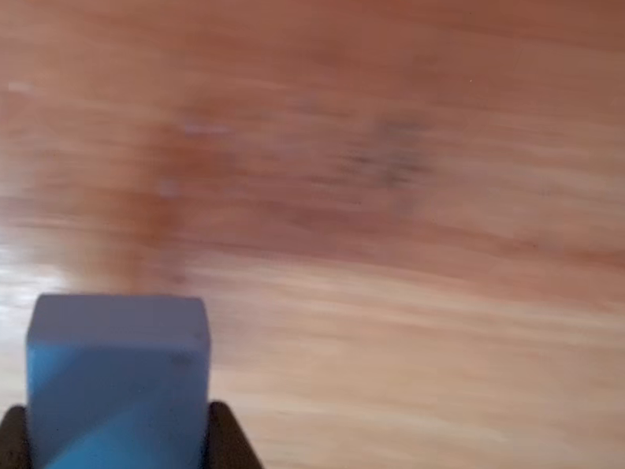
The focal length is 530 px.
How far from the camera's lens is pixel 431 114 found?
0.140 m

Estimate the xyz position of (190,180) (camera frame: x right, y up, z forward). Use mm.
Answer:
(-28, 11, 123)

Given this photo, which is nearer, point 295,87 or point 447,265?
point 295,87

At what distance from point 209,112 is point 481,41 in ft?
0.211

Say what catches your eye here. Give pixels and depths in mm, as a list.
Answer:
- blue block [115,350]: 75 mm

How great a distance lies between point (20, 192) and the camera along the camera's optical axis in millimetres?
108

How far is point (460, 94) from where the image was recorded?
14.1 centimetres

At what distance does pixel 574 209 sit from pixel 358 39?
0.072 m

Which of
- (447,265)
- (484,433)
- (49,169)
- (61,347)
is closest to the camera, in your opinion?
(61,347)

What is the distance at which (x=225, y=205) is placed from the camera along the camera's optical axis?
5.07 inches

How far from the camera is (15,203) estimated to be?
109mm

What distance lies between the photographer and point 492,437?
0.607 feet

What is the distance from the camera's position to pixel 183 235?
5.02 inches

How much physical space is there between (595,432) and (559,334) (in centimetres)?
3.4

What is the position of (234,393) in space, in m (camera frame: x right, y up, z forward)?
(-0.022, -0.039, 0.149)

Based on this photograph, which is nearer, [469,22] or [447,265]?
[469,22]

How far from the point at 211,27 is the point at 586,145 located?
9.8 centimetres

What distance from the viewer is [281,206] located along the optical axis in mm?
134
